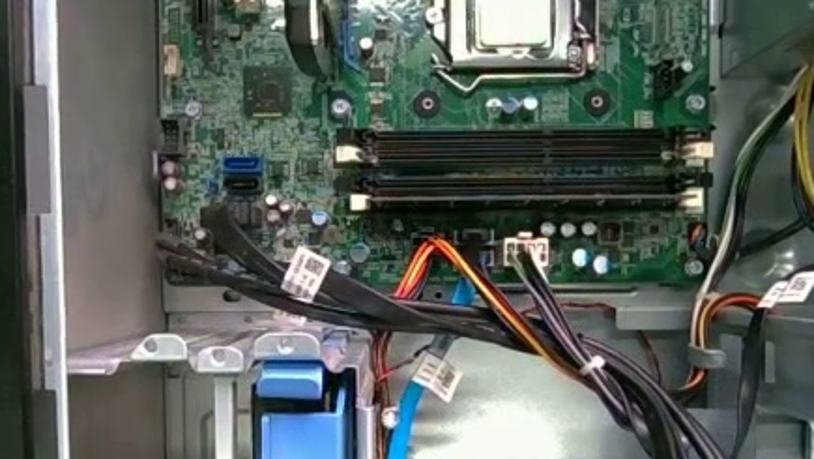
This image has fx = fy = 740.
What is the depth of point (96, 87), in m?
0.262
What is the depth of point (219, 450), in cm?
20.0
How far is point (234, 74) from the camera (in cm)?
33.1
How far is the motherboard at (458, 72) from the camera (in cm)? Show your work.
True span ≈ 24.1 cm
Opposite edges: (163, 72), (708, 72)
Apparent span = 708 − 163 = 545 px
Depth = focal length × true span / apparent span = 740 × 24.1 / 545 = 32.7 cm
